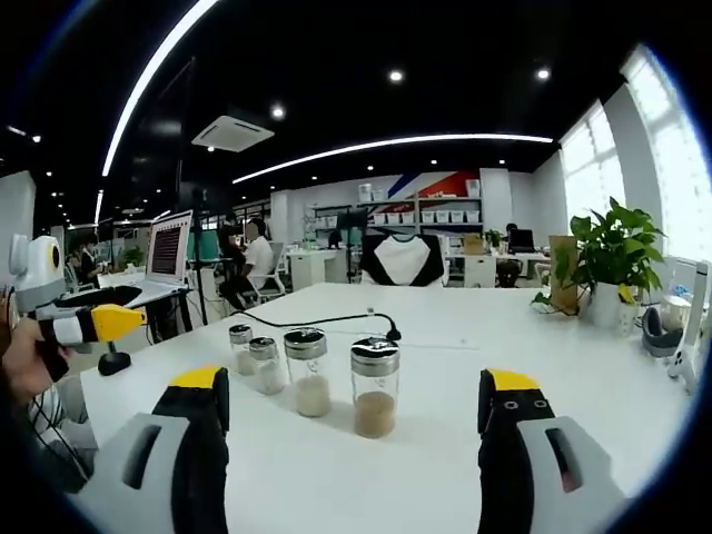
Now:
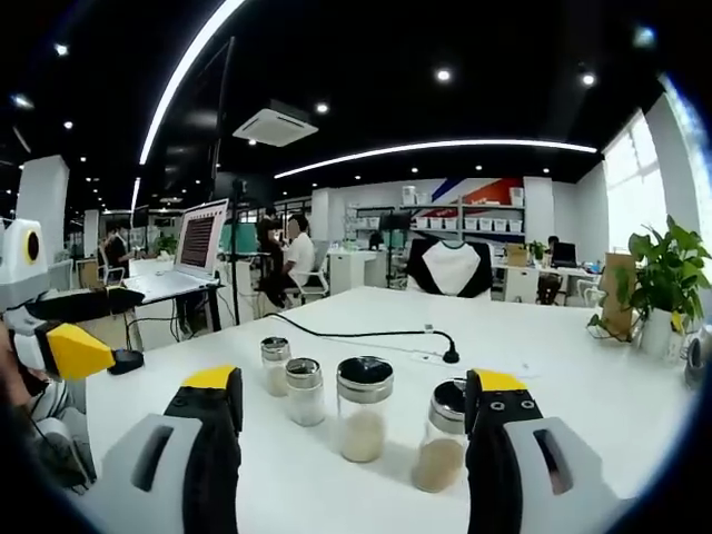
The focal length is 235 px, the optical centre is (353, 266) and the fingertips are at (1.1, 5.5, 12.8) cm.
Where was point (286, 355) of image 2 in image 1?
[249, 338]
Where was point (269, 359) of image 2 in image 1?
[237, 343]
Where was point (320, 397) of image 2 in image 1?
[281, 370]
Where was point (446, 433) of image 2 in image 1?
[379, 387]
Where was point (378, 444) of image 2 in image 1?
[329, 403]
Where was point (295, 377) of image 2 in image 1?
[256, 350]
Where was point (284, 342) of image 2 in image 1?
[247, 328]
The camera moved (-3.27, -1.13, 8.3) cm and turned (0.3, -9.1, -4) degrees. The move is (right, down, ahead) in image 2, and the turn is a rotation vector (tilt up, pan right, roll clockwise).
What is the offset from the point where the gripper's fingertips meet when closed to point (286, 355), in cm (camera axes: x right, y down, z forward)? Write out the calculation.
Same point in image 1: (249, 338)
Lens distortion: small
Corrected for the turn = (249, 338) rotated by (-0.3, 9.1, 4) degrees = (286, 330)
Shift in y = 330 − 355 = -25 px
Pixels from centre = 330 − 266 = 64 px
Depth = (focal length × move down − pixels from centre × move ahead) ÷ shift = (235 × (-1.13) − 64 × 8.3) ÷ (-25) = (-265.55 − 531.2) ÷ (-25) = -796.75 ÷ (-25) = 31.9 cm
Right of the camera ≈ -10.0 cm
Down from the camera ≈ 13.2 cm
From the fingertips = (right, down, depth) − fingertips = (-10.0, 13.2, 31.9) − (1.1, 5.5, 12.8) = (-11.1, 7.7, 19.1) cm
Between the fingers? no
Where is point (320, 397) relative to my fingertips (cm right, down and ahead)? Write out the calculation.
Same point in image 1: (281, 370)
Lens distortion: too large to triangulate
Depth ≈ 26.1 cm
Right of the camera ≈ -4.2 cm
Down from the camera ≈ 16.6 cm
From the fingertips = (right, down, depth) − fingertips = (-4.2, 16.6, 26.1) − (1.1, 5.5, 12.8) = (-5.3, 11.1, 13.3) cm
Between the fingers? no
